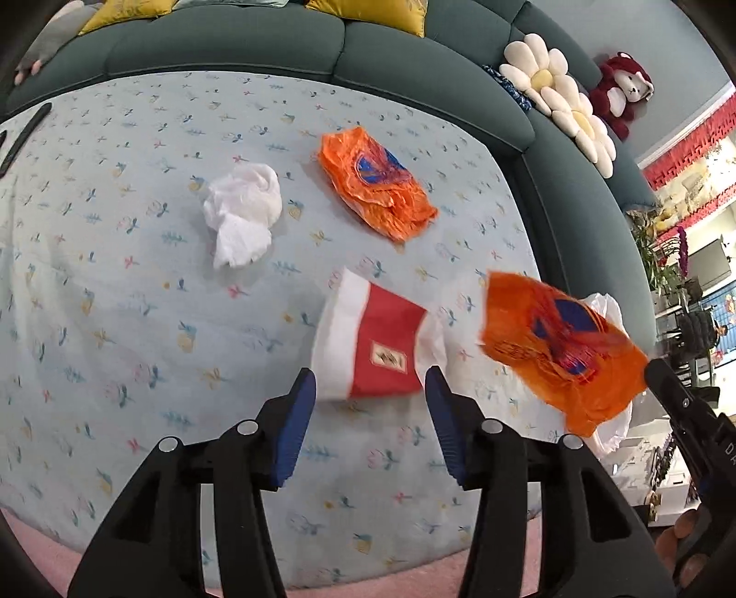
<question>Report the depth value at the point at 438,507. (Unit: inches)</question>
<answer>7.1 in</answer>
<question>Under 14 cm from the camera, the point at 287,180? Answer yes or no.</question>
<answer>no</answer>
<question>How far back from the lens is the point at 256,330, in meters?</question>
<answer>0.184 m</answer>
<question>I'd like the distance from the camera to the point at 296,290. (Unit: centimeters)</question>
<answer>20.5 cm</answer>
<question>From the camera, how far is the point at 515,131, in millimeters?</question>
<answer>728 mm</answer>
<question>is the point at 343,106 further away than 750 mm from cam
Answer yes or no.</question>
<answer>no</answer>
